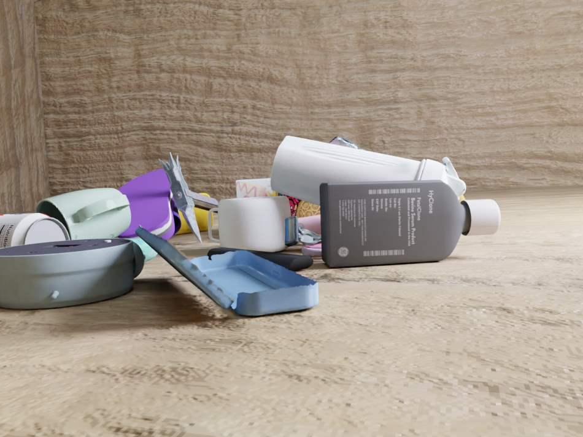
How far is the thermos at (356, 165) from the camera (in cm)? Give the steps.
Opposite edges: (272, 166), (464, 192)
Real span parallel to the image plane ≈ 23.3 cm
Apparent span = √((464 − 272)² + (192 − 166)²) = 194 px
Focal length ≈ 560 px
Distance = focal length × real span ÷ apparent span = 560 × 23.3 ÷ 194 = 67.3 cm
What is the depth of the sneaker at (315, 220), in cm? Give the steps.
Opposite edges: (298, 221), (464, 200)
Real span parallel to the image plane ≈ 24.9 cm
Apparent span = √((464 − 298)² + (221 − 200)²) = 167 px
Distance = focal length × real span ÷ apparent span = 560 × 24.9 ÷ 167 = 83.5 cm
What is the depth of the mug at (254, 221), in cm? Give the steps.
Opposite edges: (208, 215), (290, 215)
Real span parallel to the image plane ≈ 10.6 cm
Apparent span = 290 − 208 = 82 px
Distance = focal length × real span ÷ apparent span = 560 × 10.6 ÷ 82 = 72.4 cm
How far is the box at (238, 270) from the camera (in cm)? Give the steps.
Opposite edges: (135, 231), (318, 303)
Real span parallel to the image plane ≈ 16.2 cm
Apparent span = √((318 − 135)² + (303 − 231)²) = 197 px
Distance = focal length × real span ÷ apparent span = 560 × 16.2 ÷ 197 = 46.1 cm
